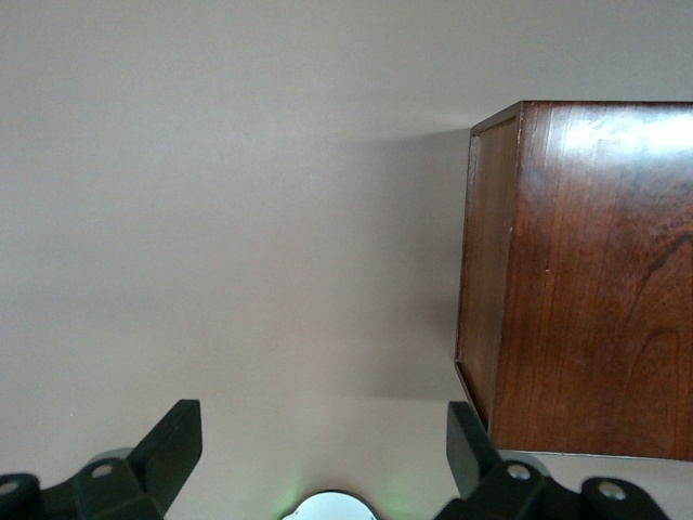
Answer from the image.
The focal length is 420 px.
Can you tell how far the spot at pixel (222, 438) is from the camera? Roughly 68.7 centimetres
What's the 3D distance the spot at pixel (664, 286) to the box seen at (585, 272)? Roughly 7.4 centimetres
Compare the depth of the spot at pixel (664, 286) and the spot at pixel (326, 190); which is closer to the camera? The spot at pixel (664, 286)
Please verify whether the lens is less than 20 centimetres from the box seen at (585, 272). No
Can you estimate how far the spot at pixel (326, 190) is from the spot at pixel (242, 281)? Roughly 18.7 centimetres
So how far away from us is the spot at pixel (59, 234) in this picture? Roughly 63.8 centimetres
